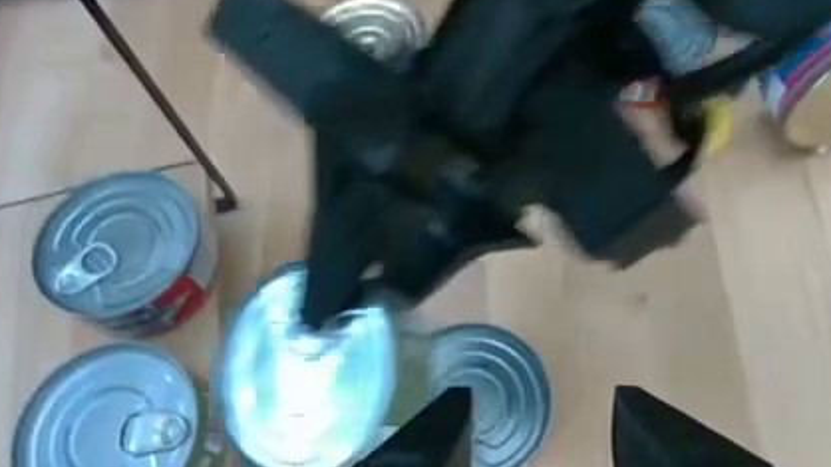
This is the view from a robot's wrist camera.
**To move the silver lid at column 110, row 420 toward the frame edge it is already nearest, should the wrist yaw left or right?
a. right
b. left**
a.

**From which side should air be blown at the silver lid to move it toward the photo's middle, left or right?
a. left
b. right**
a.

